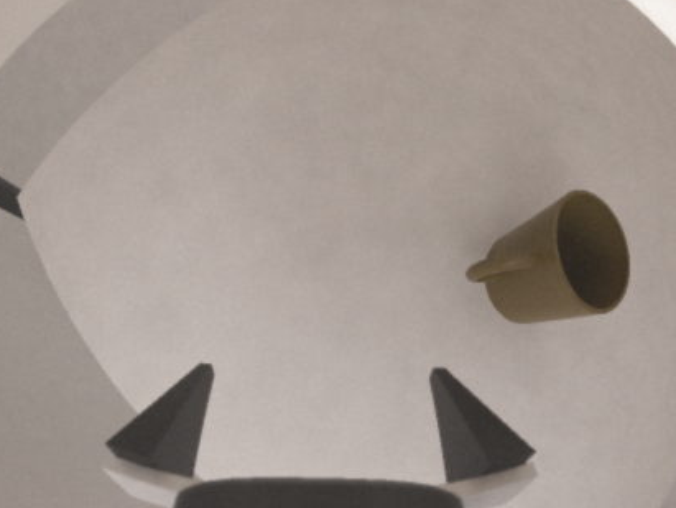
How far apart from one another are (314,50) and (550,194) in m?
0.296

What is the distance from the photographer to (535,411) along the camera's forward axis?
0.204m

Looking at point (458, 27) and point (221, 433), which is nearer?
point (221, 433)

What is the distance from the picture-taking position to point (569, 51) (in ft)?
1.081

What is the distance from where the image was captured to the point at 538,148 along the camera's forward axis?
26.9 cm

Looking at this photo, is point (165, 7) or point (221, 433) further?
point (165, 7)

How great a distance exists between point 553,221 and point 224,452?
27.7 centimetres

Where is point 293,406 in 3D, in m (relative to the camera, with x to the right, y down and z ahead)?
(-0.031, 0.112, 0.205)

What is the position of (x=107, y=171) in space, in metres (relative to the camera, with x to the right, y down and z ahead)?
(-0.240, -0.085, 0.250)

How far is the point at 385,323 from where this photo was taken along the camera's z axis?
22.3 centimetres

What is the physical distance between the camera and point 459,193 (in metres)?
0.251

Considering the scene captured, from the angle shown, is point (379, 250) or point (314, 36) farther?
point (314, 36)

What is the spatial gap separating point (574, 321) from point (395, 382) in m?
0.182

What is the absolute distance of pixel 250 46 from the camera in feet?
0.967

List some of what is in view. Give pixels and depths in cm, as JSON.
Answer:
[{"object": "mug", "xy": [581, 255], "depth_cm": 19.5}]

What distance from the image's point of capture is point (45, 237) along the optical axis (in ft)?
0.754

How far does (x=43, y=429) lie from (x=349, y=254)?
159.2 centimetres

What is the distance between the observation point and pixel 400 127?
266 millimetres
